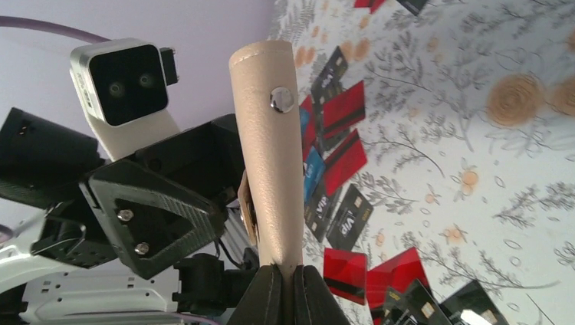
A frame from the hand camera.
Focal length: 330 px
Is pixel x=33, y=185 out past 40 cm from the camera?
no
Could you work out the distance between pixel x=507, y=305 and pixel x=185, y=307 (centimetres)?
41.6 cm
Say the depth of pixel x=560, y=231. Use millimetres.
205 mm
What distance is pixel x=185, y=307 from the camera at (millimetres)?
485 mm
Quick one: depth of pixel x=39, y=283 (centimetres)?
42.8 cm
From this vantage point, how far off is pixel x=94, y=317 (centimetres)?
46.4 cm
